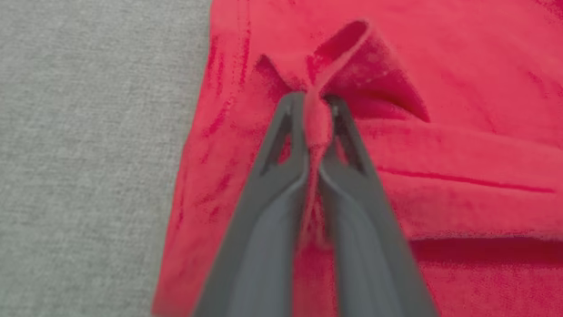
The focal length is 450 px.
Work out how far the point at x=37, y=8 is from the camera's viewpoint. 215 mm
Say the depth of the point at x=133, y=111. 174 mm
From where this photo was taken, how far away is the point at x=199, y=143? 157 mm
Give me the depth of the point at x=151, y=122. 171 mm
What's the distance to the point at x=157, y=57 from the camera position? 194 mm
Report the depth value at the point at x=533, y=30. 215 mm
What's the as-the-crow-flies distance from the point at x=37, y=8 to the point at x=533, y=30? 252 mm
